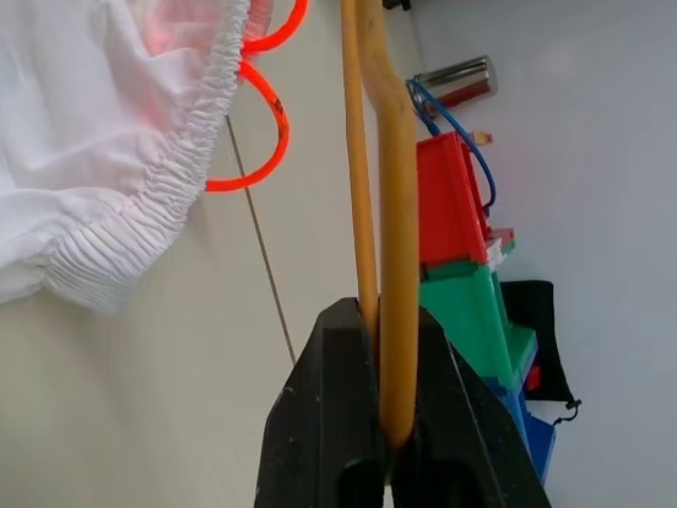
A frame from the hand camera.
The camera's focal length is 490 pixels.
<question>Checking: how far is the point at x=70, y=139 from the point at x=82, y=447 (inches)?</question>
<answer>Looks like 4.5 in.</answer>
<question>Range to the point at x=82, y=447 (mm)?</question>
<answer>177 mm from the camera.</answer>
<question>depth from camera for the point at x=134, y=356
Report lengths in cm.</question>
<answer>About 20.2 cm.</answer>
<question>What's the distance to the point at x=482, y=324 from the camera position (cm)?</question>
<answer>The point at x=482, y=324 sits about 46.5 cm away.</answer>
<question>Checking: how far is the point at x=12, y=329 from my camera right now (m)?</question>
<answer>0.159 m, roughly.</answer>
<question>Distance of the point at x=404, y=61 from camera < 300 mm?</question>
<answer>no</answer>
